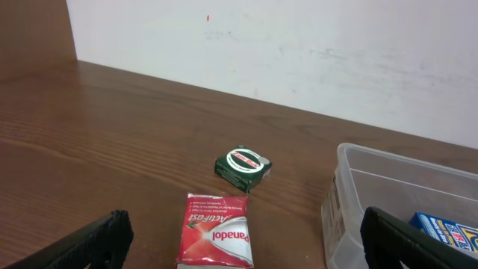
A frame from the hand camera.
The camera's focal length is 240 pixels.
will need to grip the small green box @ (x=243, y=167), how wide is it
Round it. 6 cm
